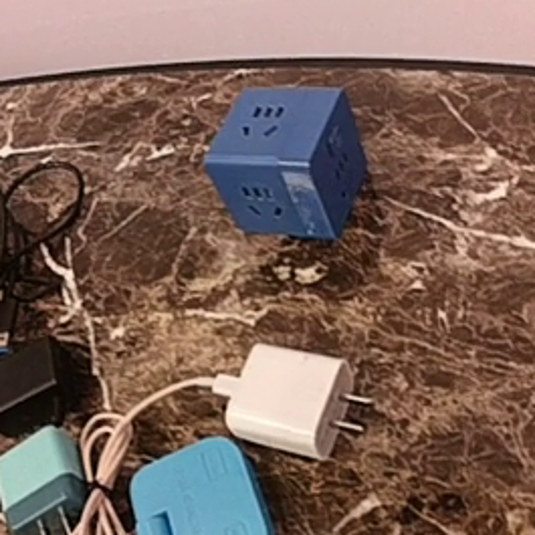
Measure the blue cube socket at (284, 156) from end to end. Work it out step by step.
True span: about 7.7 cm
Edge pixels: (279, 233), (290, 88)
Span in the image = sqrt((290 - 279)^2 + (233 - 88)^2) = 145 px
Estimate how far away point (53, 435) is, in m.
0.326
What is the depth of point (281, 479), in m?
0.303
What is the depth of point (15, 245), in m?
0.444
